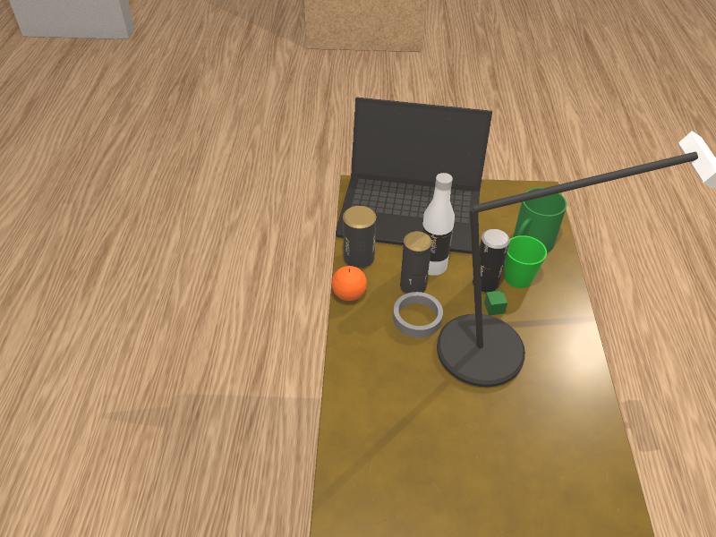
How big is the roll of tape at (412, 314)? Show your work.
True size ≈ 9.4 cm
Endpoints: (393, 314), (442, 314)
Apparent size = 442 - 393 = 49 px
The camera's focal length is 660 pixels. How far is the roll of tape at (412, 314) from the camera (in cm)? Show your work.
Depth = focal length × true size / apparent size = 660 × 9.4 / 49 = 126.6 cm
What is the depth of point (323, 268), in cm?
221.0
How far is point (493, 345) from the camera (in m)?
1.217
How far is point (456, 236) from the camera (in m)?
1.424
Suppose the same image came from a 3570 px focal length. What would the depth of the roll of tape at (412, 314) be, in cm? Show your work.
Depth = focal length × true size / apparent size = 3570 × 9.4 / 49 = 684.9 cm
